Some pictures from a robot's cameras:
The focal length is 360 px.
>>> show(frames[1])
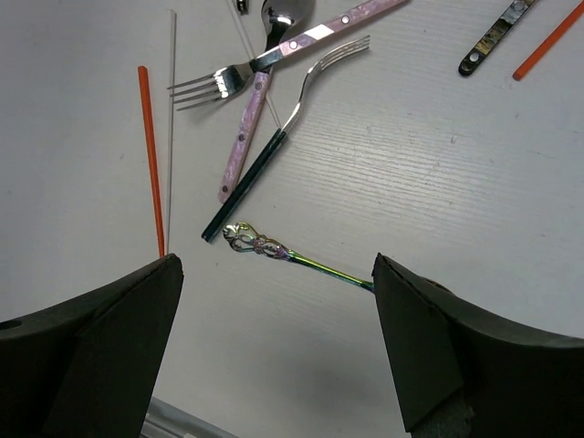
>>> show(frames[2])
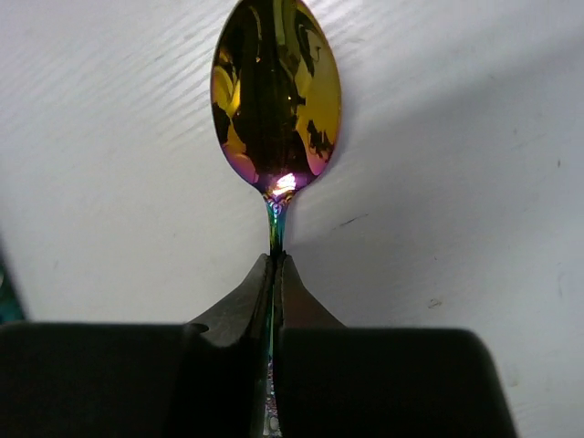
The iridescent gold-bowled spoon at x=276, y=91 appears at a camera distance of 12 centimetres.
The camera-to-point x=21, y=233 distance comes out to 16 centimetres.
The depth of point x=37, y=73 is 14 centimetres.
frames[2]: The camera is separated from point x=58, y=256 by 17 centimetres.
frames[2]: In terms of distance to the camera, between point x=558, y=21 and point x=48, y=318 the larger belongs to point x=48, y=318.
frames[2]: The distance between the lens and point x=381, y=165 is 14 centimetres.
